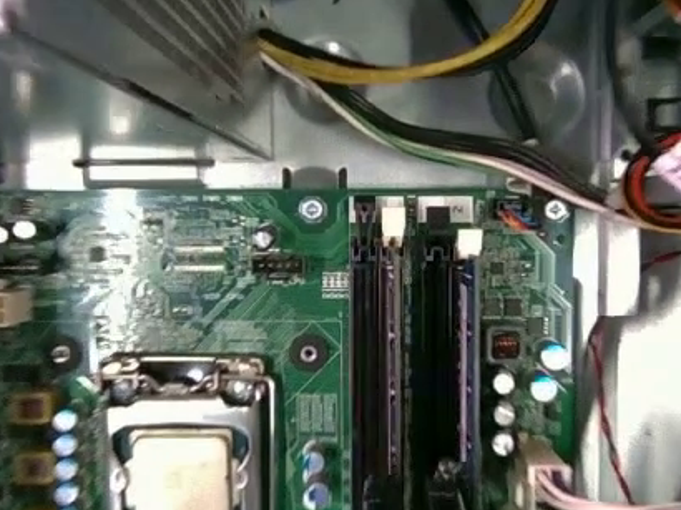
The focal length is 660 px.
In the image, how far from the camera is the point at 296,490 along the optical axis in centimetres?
20.3

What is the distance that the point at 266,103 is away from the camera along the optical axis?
19.3cm

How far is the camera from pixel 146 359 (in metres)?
0.20

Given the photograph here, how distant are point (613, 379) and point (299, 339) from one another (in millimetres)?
102

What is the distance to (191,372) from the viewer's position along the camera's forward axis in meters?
0.20

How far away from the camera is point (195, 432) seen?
7.81 inches

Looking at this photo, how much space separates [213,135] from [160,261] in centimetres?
7.3

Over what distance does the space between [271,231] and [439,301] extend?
5.4cm

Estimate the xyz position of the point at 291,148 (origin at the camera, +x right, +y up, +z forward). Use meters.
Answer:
(-0.015, 0.033, 0.208)

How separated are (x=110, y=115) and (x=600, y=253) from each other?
154 mm

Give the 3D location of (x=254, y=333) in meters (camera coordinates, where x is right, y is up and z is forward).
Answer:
(-0.026, -0.024, 0.202)

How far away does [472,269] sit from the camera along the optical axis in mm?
178

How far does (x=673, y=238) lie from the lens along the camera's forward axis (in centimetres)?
20.6

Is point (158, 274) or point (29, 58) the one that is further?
point (158, 274)

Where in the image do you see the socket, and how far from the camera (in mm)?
[185, 475], 199 mm

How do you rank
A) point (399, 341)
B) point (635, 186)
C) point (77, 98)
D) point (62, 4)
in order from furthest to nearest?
point (399, 341), point (635, 186), point (77, 98), point (62, 4)

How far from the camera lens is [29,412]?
20.2 centimetres

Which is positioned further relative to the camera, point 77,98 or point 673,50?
point 673,50
